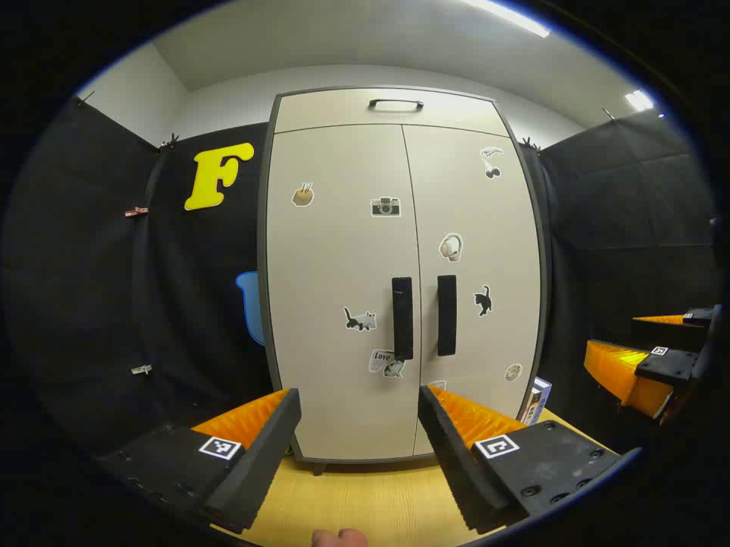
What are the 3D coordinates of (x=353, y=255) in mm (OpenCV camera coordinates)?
(-18, -33, 394)

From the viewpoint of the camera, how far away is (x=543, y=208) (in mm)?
811

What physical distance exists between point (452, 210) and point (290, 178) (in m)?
0.30

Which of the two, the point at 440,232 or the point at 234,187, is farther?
the point at 234,187

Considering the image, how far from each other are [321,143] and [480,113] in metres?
0.40

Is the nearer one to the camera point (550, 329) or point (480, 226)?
point (480, 226)

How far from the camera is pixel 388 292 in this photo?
0.39 metres

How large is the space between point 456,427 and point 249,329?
2.801 feet

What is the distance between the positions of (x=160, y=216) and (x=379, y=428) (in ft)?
3.65

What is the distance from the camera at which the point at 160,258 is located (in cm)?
70.7

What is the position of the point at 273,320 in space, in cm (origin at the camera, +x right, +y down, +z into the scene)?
(-15.6, 9.1, 38.9)

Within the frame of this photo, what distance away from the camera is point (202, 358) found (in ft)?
2.47

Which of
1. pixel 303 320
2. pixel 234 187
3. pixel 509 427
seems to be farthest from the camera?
pixel 234 187

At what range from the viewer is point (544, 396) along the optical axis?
18.03 inches

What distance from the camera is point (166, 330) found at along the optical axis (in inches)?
28.07

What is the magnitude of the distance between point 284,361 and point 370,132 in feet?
1.70

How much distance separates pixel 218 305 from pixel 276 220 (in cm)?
59.1

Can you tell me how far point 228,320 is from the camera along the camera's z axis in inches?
30.72

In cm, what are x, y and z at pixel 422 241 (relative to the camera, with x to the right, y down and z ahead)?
(9.7, -6.2, 39.8)

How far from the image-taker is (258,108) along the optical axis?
2.751ft

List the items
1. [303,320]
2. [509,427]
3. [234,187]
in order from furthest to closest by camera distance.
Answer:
[234,187] > [303,320] > [509,427]

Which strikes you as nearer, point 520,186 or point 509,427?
point 509,427

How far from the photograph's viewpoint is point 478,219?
1.321 ft
